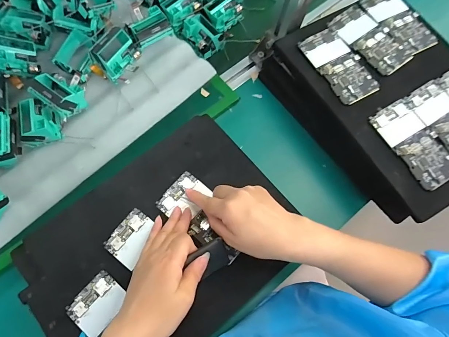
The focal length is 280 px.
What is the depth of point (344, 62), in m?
0.441
